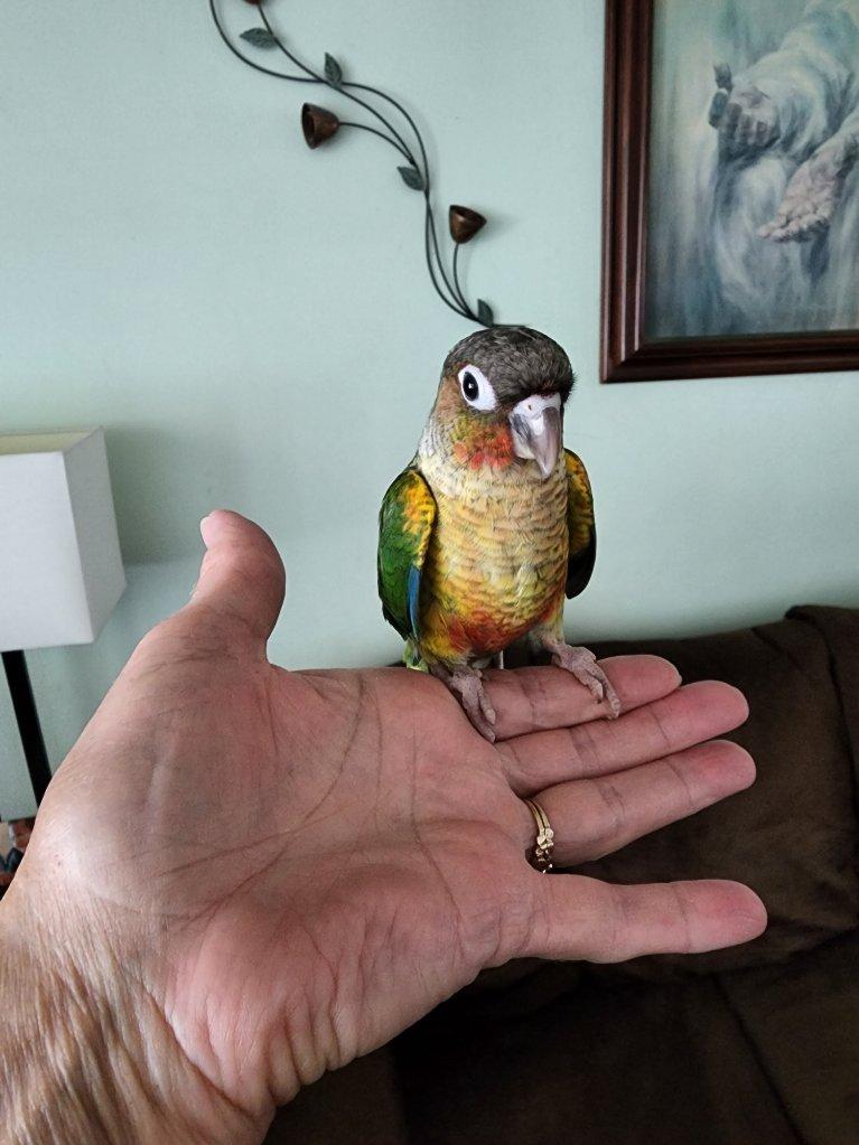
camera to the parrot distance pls 0.271 m
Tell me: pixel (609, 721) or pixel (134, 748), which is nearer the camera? Pixel (134, 748)
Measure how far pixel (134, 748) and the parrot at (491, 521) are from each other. 0.119 m
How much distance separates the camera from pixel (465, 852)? 0.260 m
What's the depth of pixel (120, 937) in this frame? 0.213 m
